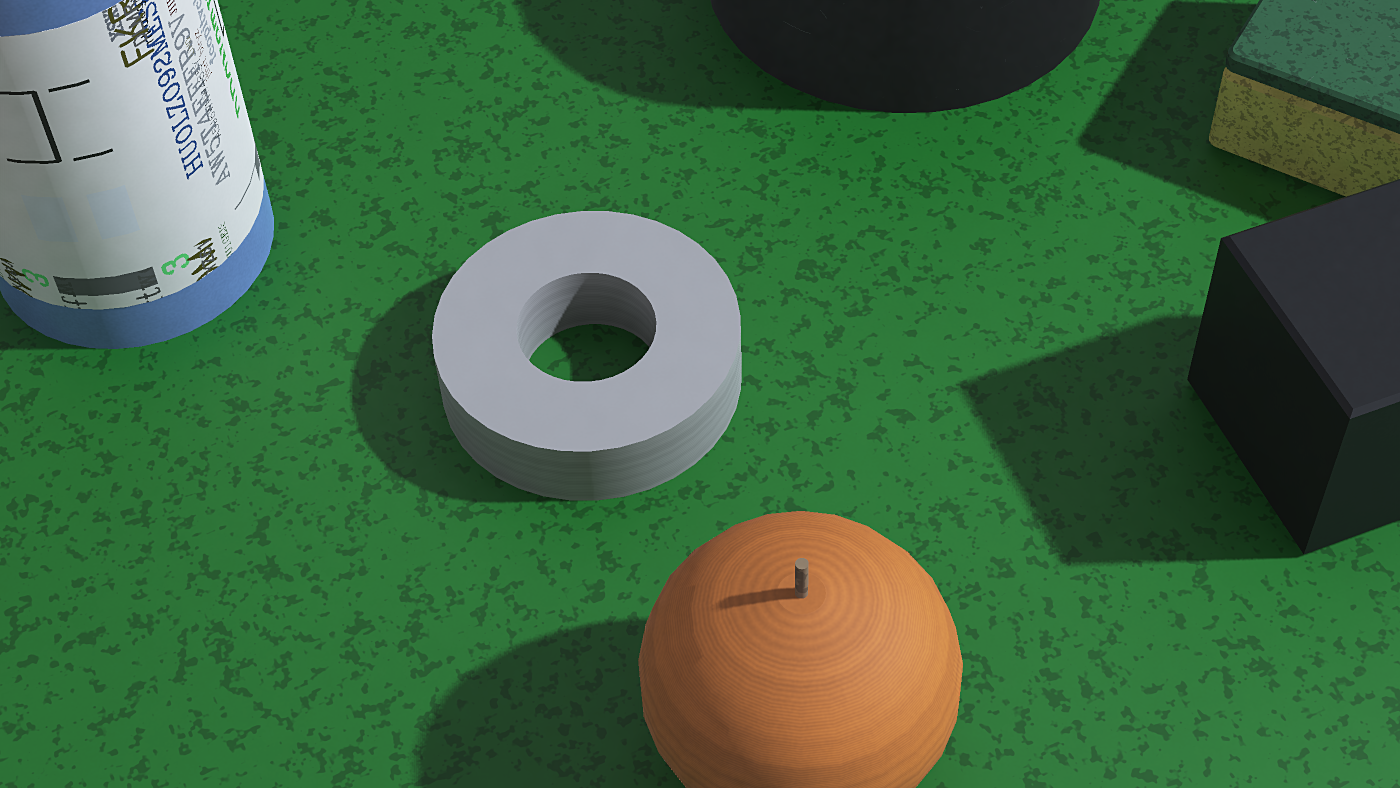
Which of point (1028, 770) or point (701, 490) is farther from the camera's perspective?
point (701, 490)

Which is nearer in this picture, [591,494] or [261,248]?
[591,494]

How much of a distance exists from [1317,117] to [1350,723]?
0.504 ft

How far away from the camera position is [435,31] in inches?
23.73

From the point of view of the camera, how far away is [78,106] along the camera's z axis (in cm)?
47.7

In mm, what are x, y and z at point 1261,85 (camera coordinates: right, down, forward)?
(136, -75, 546)

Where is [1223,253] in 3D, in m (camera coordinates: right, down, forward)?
(0.112, -0.030, 0.486)

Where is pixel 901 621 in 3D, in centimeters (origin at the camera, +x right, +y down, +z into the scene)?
(3.8, 4.3, 42.6)

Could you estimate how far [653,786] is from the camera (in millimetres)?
466

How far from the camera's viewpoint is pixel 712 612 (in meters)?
0.426

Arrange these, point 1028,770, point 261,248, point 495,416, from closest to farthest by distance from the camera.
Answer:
point 1028,770 → point 495,416 → point 261,248

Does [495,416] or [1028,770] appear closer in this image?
[1028,770]

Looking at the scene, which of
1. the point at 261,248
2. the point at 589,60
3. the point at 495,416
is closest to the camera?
the point at 495,416

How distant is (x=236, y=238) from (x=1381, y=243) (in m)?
0.261

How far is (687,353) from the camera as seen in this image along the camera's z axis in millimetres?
510

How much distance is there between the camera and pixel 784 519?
44.2cm

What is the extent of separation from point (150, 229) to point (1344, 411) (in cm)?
26.4

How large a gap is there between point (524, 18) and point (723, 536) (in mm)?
213

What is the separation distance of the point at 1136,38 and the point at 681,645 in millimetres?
248

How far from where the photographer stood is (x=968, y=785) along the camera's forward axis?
46.4 cm

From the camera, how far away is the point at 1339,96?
0.535 meters

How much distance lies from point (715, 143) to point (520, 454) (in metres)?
0.116

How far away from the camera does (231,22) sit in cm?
60.7
